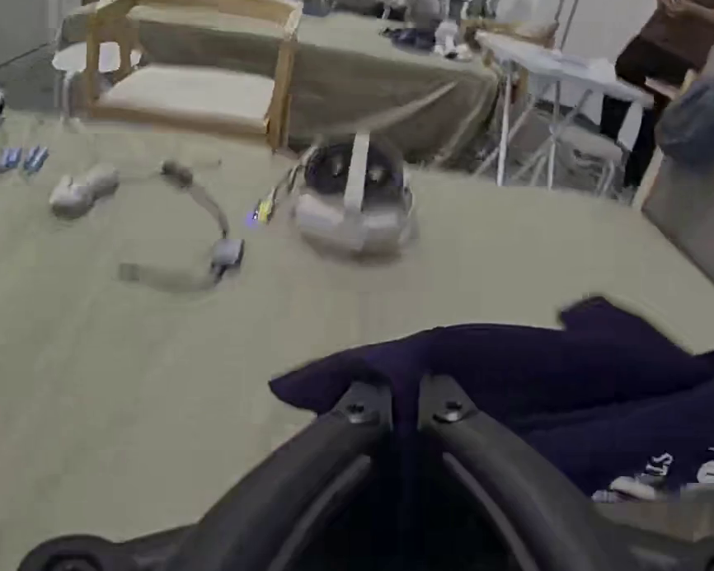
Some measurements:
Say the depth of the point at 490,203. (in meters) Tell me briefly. The point at 490,203 appears at a camera distance of 0.923 m.
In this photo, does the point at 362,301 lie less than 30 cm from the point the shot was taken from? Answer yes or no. No
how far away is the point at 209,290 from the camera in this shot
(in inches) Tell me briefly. The camera sees the point at 209,290 at a depth of 22.7 in.
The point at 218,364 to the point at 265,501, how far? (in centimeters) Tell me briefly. Going straight from the point at 218,364 to the point at 265,501 covers 44.3 cm.
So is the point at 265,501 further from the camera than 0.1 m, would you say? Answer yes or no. No
